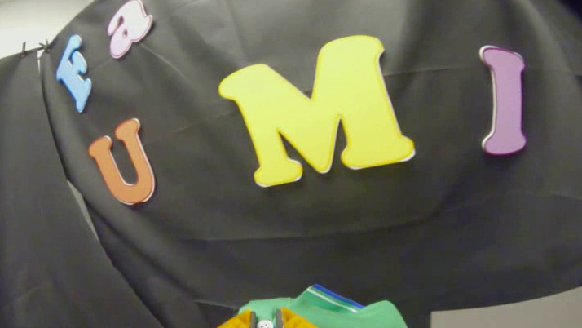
* **depth reading for pixel [411, 223] (millimetres):** 567
* **depth reading for pixel [435, 194] (millimetres):** 527
* **depth reading for pixel [472, 151] (millimetres):** 470
